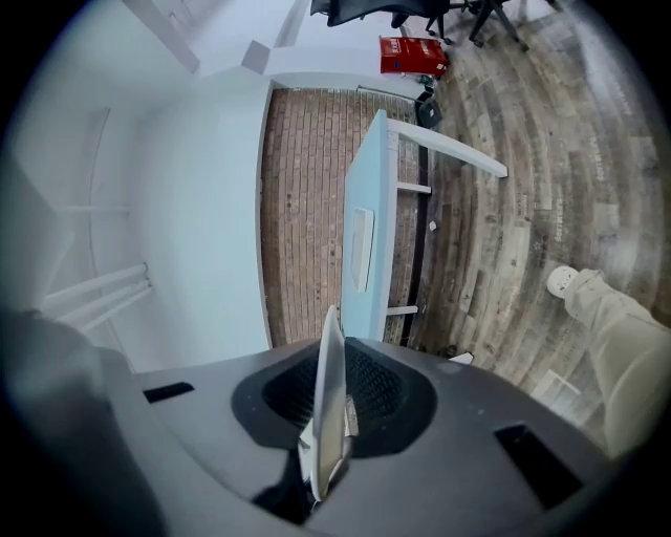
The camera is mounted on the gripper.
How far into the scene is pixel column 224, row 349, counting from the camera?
1369 millimeters
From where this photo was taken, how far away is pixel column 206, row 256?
1151 millimeters
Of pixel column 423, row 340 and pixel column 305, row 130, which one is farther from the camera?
pixel column 423, row 340
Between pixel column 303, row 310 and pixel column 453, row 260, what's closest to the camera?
pixel column 453, row 260
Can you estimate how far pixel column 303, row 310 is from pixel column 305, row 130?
1661 millimeters
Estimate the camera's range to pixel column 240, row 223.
1125 millimeters
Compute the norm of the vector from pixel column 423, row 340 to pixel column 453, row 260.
848 millimeters
